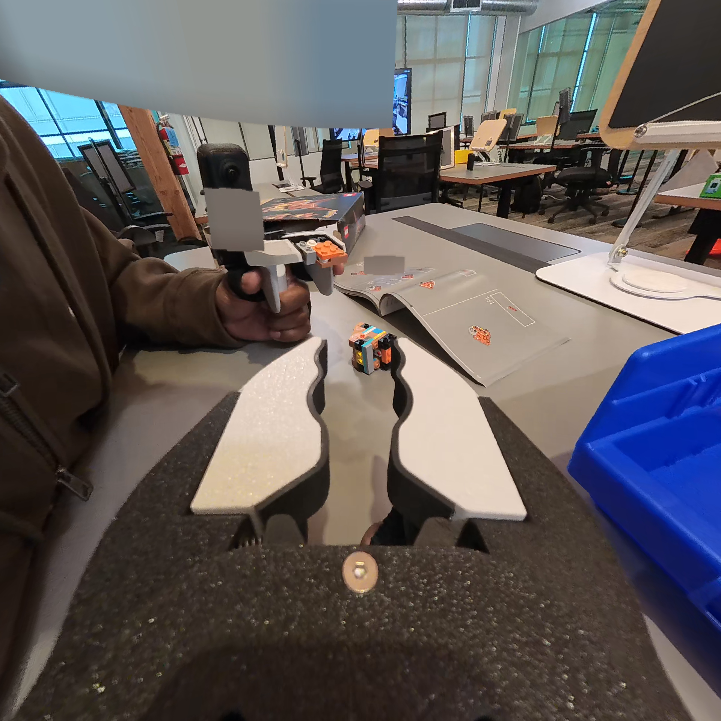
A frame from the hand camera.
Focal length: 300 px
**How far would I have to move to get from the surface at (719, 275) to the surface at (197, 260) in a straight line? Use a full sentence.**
The direct distance between the surface at (719, 275) and the surface at (197, 260) works out to 34.3 inches.

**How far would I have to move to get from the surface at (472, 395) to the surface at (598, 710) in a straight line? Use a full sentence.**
The direct distance between the surface at (472, 395) and the surface at (598, 710) works out to 2.6 inches.

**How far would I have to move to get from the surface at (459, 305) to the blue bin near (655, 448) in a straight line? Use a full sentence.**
The direct distance between the surface at (459, 305) and the blue bin near (655, 448) works out to 8.2 inches.

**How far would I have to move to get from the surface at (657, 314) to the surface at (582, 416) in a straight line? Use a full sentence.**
The direct distance between the surface at (657, 314) and the surface at (582, 416) works out to 7.9 inches.

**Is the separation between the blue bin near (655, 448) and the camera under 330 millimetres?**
Yep

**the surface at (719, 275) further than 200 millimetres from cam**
Yep

